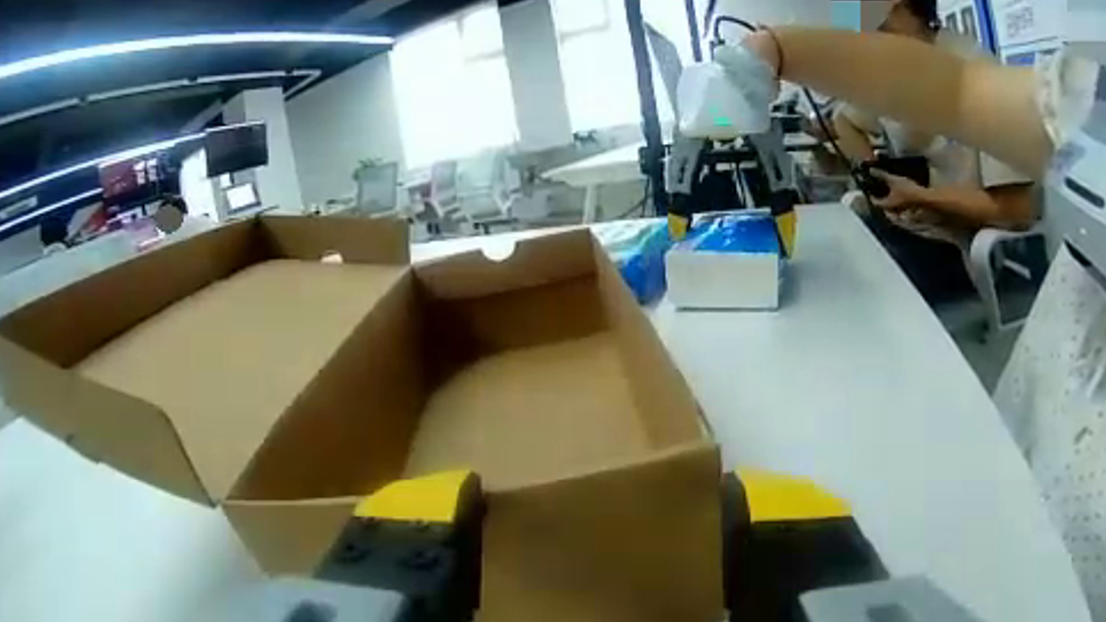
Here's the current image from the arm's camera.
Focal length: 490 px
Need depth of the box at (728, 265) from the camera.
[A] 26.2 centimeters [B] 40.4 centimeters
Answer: [B] 40.4 centimeters
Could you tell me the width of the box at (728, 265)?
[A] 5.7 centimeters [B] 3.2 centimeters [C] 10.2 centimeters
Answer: [C] 10.2 centimeters
